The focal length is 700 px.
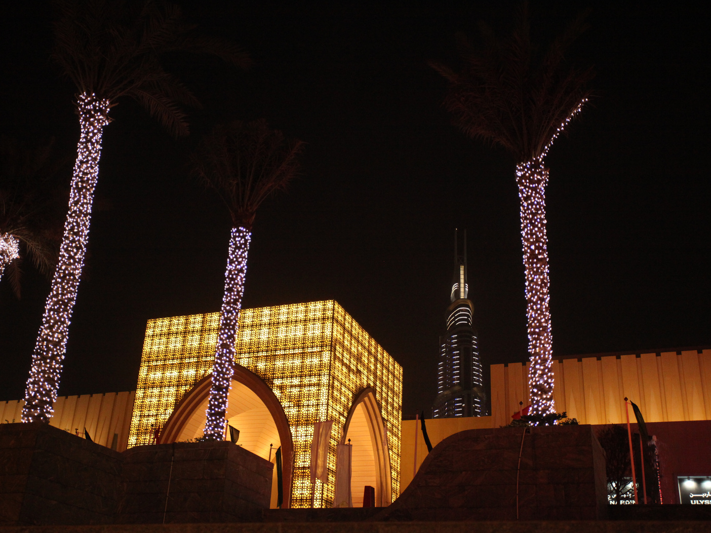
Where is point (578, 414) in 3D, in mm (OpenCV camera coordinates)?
(10051, 6691, 31449)

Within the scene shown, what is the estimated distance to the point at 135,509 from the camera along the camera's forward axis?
11211mm

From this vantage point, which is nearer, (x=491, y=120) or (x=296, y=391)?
(x=491, y=120)

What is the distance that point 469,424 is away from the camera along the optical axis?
1341 inches

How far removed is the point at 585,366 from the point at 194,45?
2302 cm

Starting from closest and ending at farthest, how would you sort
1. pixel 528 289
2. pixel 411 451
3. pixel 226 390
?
pixel 528 289, pixel 226 390, pixel 411 451

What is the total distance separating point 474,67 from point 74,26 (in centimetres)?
961

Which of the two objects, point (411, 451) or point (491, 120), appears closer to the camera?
point (491, 120)

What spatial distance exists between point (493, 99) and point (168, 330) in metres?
20.7

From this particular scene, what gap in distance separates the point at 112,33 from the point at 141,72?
1.25 metres

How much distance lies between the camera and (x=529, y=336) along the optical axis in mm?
15564

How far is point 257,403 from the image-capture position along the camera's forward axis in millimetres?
32699

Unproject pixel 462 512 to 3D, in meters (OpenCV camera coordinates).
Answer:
(1.61, 3.72, 10.52)

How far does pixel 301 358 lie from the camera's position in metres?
29.2

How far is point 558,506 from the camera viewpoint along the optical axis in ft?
32.8

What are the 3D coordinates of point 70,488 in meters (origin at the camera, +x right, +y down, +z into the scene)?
(-4.21, 3.28, 10.27)

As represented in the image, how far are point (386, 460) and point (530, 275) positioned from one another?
753 inches

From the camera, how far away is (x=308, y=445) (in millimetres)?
27336

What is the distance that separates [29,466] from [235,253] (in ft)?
36.8

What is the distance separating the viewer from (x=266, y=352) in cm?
3000

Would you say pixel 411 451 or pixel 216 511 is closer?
pixel 216 511

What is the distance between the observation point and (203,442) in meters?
11.5

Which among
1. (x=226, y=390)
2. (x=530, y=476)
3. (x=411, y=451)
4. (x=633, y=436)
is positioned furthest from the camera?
(x=411, y=451)
